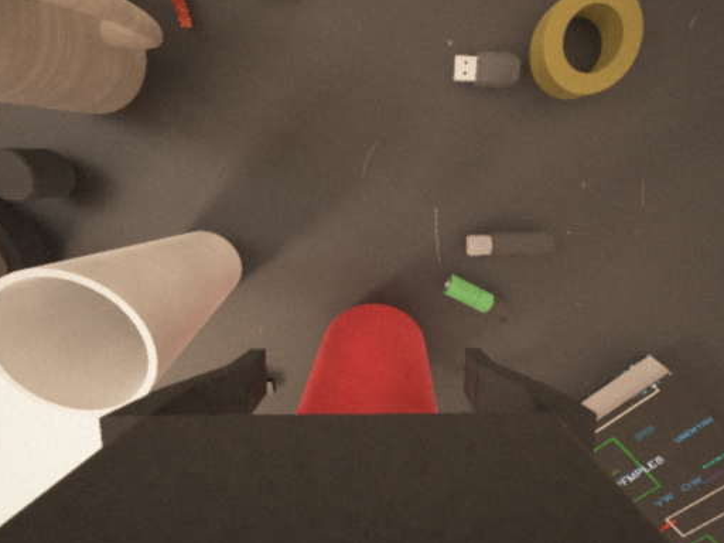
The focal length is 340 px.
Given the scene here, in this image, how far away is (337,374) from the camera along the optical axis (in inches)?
6.86

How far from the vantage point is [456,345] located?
0.25m

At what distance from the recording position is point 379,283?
0.24 m

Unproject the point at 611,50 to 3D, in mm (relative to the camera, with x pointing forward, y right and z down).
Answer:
(171, 139, -122)

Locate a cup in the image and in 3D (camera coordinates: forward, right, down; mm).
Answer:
(89,334), at (185, -134, 32)

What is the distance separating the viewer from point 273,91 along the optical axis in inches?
8.09

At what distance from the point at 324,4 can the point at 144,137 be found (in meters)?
0.13

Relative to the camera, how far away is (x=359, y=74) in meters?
0.20

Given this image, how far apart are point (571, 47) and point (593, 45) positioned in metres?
0.01

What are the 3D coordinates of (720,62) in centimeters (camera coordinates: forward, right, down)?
(17.5, 21.3, -12.3)

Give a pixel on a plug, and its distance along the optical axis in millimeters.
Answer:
(488, 69), 182 millimeters

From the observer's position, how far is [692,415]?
0.23 m

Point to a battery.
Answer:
(477, 299)

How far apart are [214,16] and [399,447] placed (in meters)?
0.23

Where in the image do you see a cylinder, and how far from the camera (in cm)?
[26,173], 20.8 cm

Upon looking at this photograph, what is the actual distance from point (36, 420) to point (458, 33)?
150.9 centimetres

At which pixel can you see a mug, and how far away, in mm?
(36, 31), 149 mm

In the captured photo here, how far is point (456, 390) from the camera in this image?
26.5 cm

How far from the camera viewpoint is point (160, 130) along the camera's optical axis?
0.22 metres
